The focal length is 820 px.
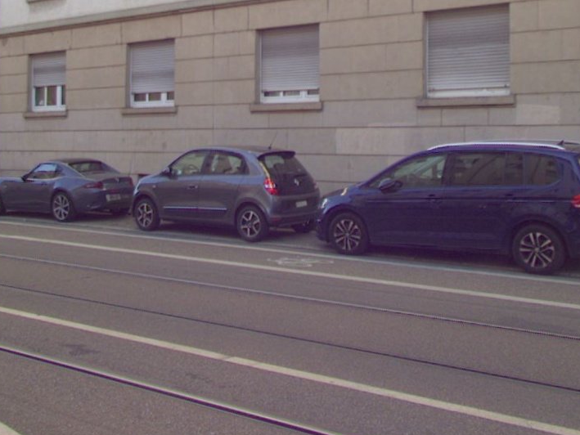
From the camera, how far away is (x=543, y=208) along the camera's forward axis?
10.5 metres

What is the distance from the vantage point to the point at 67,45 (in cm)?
2166

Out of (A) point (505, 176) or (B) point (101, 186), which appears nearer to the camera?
(A) point (505, 176)

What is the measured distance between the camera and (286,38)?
57.8 ft

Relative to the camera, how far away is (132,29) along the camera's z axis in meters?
20.1

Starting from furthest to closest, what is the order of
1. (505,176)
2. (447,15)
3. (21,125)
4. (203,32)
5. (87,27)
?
1. (21,125)
2. (87,27)
3. (203,32)
4. (447,15)
5. (505,176)

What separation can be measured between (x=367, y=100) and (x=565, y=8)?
4.15 m

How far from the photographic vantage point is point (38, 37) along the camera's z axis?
882 inches

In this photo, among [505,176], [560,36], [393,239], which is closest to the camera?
[505,176]

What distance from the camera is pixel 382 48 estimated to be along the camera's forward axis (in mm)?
16077

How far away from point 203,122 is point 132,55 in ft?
10.2

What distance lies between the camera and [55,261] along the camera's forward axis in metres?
10.6

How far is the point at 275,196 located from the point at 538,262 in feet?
14.7

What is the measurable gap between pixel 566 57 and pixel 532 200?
180 inches

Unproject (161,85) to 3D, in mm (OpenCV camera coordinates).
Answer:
(-3200, -3176, 19900)

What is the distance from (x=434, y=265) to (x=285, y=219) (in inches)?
116

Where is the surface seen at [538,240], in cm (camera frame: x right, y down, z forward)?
(315, 27, 1062)

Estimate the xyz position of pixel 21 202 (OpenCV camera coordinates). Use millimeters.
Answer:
(-5682, -314, 17084)

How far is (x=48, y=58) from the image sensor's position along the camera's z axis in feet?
73.6

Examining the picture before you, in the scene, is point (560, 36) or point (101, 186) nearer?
point (560, 36)

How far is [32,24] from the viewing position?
22.5m

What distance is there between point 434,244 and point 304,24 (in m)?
7.41

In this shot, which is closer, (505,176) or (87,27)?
(505,176)
